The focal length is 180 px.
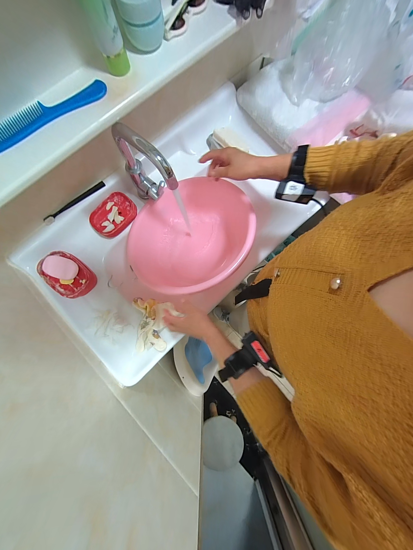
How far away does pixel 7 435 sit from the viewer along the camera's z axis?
0.753ft

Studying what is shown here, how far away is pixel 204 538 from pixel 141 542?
1.226 metres

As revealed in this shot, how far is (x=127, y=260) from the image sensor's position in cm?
56.0

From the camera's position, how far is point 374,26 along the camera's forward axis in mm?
396

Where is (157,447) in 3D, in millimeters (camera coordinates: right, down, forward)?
(-111, 395, 413)

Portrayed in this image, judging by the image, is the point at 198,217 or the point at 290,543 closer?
the point at 198,217

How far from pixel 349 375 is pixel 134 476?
41.6cm

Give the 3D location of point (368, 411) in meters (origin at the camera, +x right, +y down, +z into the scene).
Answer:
(0.122, 0.103, 0.137)

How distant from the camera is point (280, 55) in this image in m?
0.410

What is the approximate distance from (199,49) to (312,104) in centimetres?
37.5

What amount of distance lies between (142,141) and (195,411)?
83.3 cm

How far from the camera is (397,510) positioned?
115 millimetres

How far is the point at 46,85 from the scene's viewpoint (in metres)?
0.279

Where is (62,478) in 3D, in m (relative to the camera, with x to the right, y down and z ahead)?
(-0.196, 0.277, 0.246)

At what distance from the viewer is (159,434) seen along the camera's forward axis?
446 mm

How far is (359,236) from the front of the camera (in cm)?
19.5

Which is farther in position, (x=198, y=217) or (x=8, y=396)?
(x=198, y=217)

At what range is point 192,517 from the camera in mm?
361

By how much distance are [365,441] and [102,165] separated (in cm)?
66.5

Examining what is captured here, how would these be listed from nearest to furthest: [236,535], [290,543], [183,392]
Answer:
[183,392]
[290,543]
[236,535]

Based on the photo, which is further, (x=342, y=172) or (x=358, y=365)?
(x=342, y=172)

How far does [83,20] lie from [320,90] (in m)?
0.546

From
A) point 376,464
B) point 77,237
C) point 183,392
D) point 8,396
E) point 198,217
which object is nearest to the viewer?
point 376,464
